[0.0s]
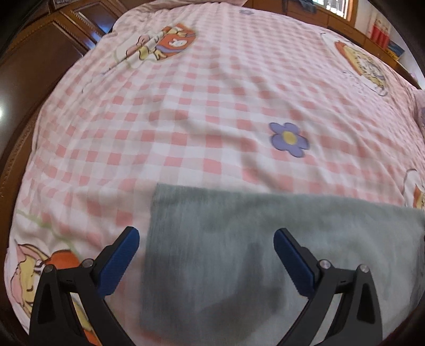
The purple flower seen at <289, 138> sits 16 cm from the camera.
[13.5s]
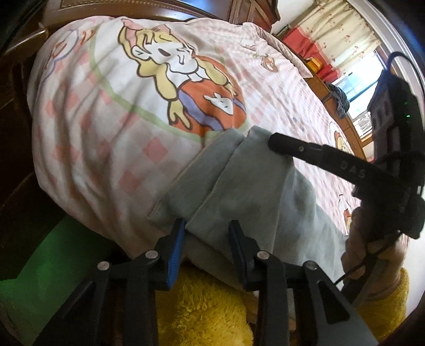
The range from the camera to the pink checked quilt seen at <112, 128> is 11 cm.
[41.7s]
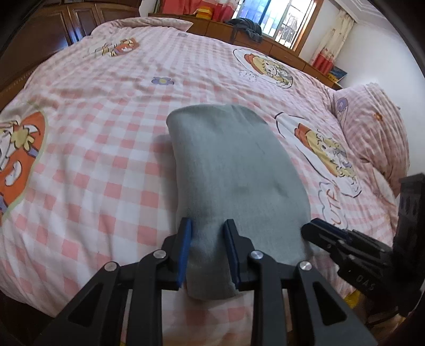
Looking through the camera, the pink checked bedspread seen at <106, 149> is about 16 cm away.
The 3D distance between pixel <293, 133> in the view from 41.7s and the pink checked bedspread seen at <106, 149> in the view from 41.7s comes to 37 cm.
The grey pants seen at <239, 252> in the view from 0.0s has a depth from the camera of 12 cm.
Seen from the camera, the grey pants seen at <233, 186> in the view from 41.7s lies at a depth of 14 cm.
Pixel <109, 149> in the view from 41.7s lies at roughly 16 cm from the camera.
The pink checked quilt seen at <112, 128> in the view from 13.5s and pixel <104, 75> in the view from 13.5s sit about 6 cm from each other.
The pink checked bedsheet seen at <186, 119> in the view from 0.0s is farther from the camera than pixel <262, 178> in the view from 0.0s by 3 cm.
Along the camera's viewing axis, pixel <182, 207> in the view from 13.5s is 12 cm out.
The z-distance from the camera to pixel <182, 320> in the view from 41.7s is 9 cm.
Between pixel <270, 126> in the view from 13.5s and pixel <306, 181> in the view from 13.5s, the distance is 11 cm.
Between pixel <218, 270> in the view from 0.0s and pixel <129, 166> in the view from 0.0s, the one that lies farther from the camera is pixel <129, 166> in the view from 0.0s.
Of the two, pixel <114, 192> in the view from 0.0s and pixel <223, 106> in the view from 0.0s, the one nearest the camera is pixel <114, 192> in the view from 0.0s.
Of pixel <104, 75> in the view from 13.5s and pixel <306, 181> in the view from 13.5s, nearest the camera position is pixel <104, 75> in the view from 13.5s.
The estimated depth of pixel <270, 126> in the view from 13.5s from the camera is 24 cm.
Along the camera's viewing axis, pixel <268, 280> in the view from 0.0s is 11 cm out.
